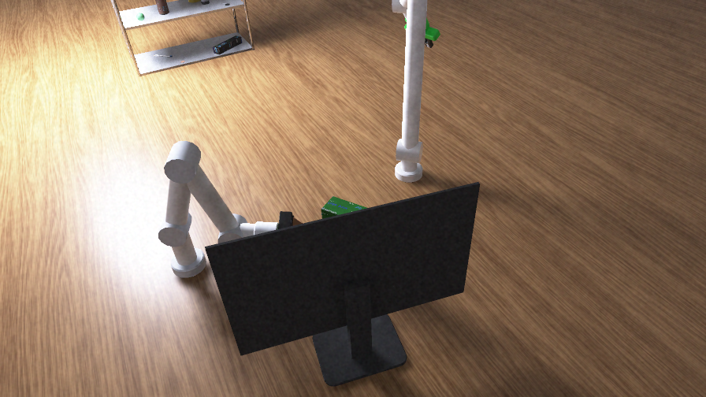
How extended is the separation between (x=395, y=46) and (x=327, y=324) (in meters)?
2.034

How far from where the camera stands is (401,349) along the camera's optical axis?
1.279 metres

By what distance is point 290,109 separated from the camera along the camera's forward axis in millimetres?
2300

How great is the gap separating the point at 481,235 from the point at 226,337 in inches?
33.34

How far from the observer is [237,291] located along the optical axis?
1030 mm

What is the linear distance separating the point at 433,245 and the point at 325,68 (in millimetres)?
1738

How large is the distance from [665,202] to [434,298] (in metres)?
0.993

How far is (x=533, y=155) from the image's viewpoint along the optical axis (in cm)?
193.3

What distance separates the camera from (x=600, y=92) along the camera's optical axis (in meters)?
2.297

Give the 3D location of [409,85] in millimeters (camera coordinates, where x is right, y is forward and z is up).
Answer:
(187, 1631, 375)

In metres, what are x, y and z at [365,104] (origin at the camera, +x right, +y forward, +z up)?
(0.057, 2.309, 0.442)

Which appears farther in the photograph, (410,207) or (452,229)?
(452,229)

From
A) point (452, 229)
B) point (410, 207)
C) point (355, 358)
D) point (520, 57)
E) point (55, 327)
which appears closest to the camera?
point (410, 207)

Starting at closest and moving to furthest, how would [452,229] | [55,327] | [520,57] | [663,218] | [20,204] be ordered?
[452,229] → [55,327] → [663,218] → [20,204] → [520,57]

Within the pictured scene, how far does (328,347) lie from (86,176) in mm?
1293

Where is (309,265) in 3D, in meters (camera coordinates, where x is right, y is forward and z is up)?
(-0.093, 1.047, -0.143)

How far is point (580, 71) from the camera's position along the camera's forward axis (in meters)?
2.473

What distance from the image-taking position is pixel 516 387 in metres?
1.195

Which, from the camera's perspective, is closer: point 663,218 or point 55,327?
point 55,327

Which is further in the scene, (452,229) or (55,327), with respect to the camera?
(55,327)

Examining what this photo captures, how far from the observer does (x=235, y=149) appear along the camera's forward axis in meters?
2.062

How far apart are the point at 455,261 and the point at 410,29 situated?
76.2 centimetres

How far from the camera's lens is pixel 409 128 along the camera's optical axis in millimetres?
1717
